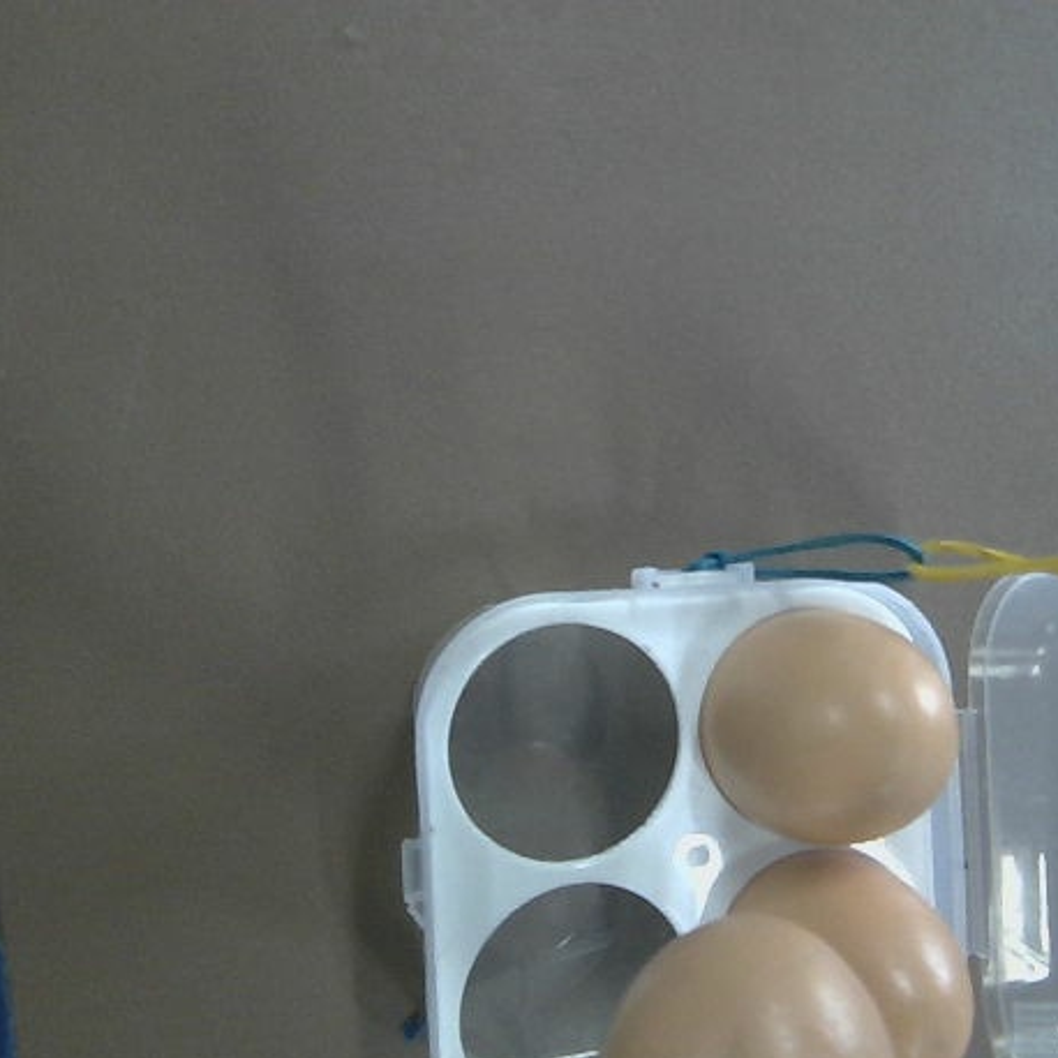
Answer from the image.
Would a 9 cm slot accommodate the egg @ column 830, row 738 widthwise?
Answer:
Yes
